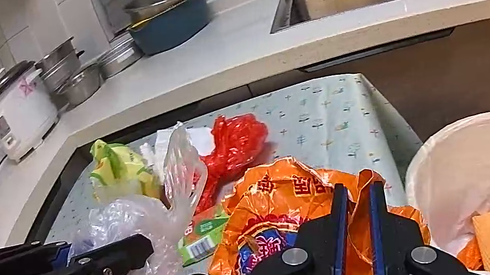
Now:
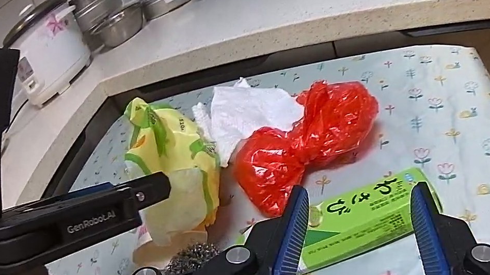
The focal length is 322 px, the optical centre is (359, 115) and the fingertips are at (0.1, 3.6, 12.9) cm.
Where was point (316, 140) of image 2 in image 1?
[222, 159]
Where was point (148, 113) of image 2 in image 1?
[106, 149]
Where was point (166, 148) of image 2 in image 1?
[119, 174]
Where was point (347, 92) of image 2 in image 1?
[240, 121]
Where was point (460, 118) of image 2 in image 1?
[334, 131]
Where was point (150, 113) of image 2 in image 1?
[107, 149]
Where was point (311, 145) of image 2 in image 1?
[218, 163]
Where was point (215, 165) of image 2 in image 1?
[152, 180]
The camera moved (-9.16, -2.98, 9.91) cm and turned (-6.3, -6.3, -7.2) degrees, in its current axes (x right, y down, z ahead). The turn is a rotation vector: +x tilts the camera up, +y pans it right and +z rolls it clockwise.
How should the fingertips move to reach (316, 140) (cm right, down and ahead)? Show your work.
Same point in image 1: (222, 159)
Lens distortion: too large to triangulate
Depth ≈ 28.8 cm
Right of the camera = (x - centre x) * depth / focal length = (316 - 359) * 28.8 / 322 = -3.8 cm
Down from the camera = (y - centre y) * depth / focal length = (140 - 115) * 28.8 / 322 = 2.2 cm
Offset = (right, down, depth) - fingertips = (-3.8, 2.2, 28.8) - (0.1, 3.6, 12.9) = (-3.9, -1.4, 15.9) cm
Between the fingers? no
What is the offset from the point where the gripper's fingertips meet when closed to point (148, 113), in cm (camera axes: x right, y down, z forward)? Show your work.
Same point in image 1: (106, 149)
Lens distortion: significant, but it mostly cancels in the depth
Corrected for the turn = (106, 149) rotated by (6.3, 6.3, 7.2) degrees = (159, 85)
Parallax in y = 85 - 113 = -28 px
Pixels from centre = 85 - 115 = -30 px
Depth = (focal length * move down - pixels from centre * move ahead) / parallax = (322 * (-2.98) - (-30) * 9.91) / (-28) = (-959.56 - (-297.3)) / (-28) = -662.26 / (-28) = 23.7 cm
Right of the camera ≈ -18.4 cm
Down from the camera ≈ -0.2 cm
Offset = (right, down, depth) - fingertips = (-18.4, -0.2, 23.7) - (0.1, 3.6, 12.9) = (-18.5, -3.8, 10.8) cm
Between the fingers? no
